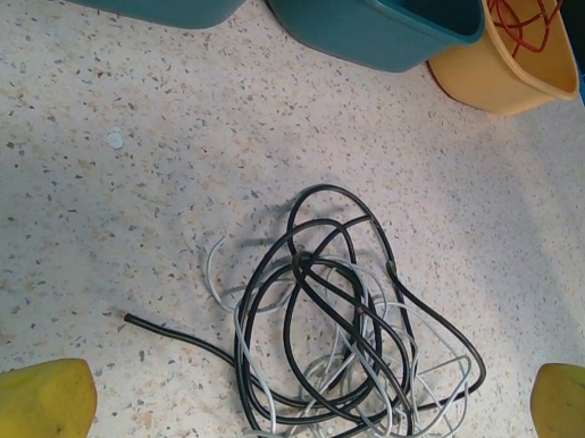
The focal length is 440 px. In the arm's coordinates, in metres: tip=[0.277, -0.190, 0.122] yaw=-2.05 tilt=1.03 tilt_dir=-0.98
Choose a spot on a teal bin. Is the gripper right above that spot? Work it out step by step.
Teal bin: pixel (385, 11)
Going straight down, the gripper lands at: (138, 389)
Offset right in the picture ≈ 0.084 m
Offset up in the picture ≈ 0.196 m
Picture right, in the arm's axes = (cos(yaw), sin(yaw)) = (cos(-2.05), sin(-2.05)) = (-0.461, -0.887)
Picture up, in the arm's axes = (-sin(yaw), cos(yaw)) = (0.887, -0.461)
Move = offset right · picture right + offset up · picture up = 0.084 · (-0.461, -0.887) + 0.196 · (0.887, -0.461) = (0.135, -0.165) m
Goal = tip + move = (0.277, -0.190) + (0.135, -0.165) = (0.412, -0.355) m
Length of the move = √(0.135² + (-0.165)²) = 0.213 m
Lined up (within 0.02 m)? 0.213 ≥ 0.02, so no
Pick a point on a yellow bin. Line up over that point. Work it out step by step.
Yellow bin: pixel (481, 74)
Going straight down, the gripper lands at: (138, 389)
Offset right in the picture ≈ 0.219 m
Offset up in the picture ≈ 0.238 m
Picture right, in the arm's axes = (cos(yaw), sin(yaw)) = (cos(-2.05), sin(-2.05)) = (-0.461, -0.887)
Picture up, in the arm's axes = (-sin(yaw), cos(yaw)) = (0.887, -0.461)
Move = offset right · picture right + offset up · picture up = 0.219 · (-0.461, -0.887) + 0.238 · (0.887, -0.461) = (0.110, -0.304) m
Goal = tip + move = (0.277, -0.190) + (0.110, -0.304) = (0.387, -0.494) m
Length of the move = √(0.110² + (-0.304)²) = 0.323 m
Lined up before the move (within 0.02 m)? 0.323 ≥ 0.02, so no
